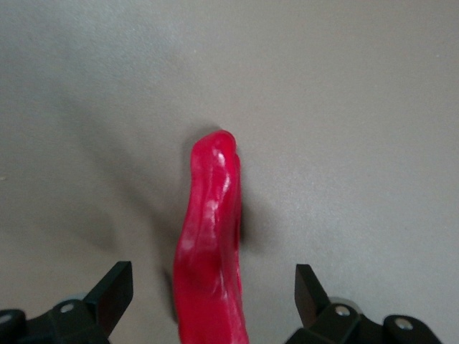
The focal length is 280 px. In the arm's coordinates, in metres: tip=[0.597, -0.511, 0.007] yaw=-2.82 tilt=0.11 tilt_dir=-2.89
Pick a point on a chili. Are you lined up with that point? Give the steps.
Chili: at (209, 243)
Spot straight below the gripper: (214, 280)
Gap right in the picture ~ -0.002 m
Gap up in the picture ~ 0.031 m
Picture right, in the arm's axes = (cos(yaw), sin(yaw)) = (cos(-2.82), sin(-2.82)) = (-0.949, -0.316)
Picture up, in the arm's axes = (-sin(yaw), cos(yaw)) = (0.316, -0.949)
Move = gap right * picture right + gap up * picture up = -0.002 * (-0.949, -0.316) + 0.031 * (0.316, -0.949) = (0.012, -0.029) m
Target = tip + move = (0.597, -0.511) + (0.012, -0.029) = (0.609, -0.540) m
Distance to move = sqrt(0.012**2 + (-0.029)**2) = 0.031 m
Lined up (within 0.02 m)? 0.031 >= 0.02, so no
